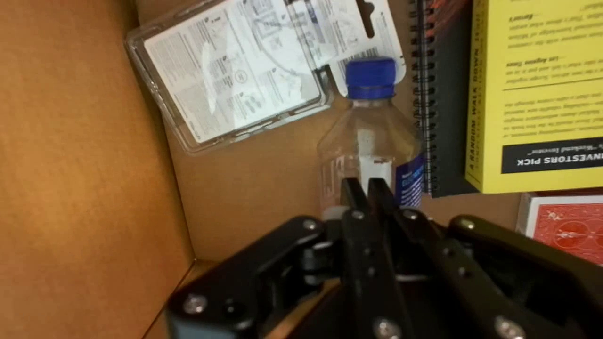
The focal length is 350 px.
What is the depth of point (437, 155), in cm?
25.7
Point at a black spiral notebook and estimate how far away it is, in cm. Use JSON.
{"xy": [440, 15], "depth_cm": 22.1}
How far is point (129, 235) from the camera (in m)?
0.246
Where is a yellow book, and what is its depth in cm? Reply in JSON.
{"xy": [534, 121], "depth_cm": 20.9}
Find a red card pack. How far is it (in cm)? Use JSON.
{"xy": [559, 219], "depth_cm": 25.6}
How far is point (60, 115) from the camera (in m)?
0.190
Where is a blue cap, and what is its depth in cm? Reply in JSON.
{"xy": [369, 72], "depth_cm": 20.4}
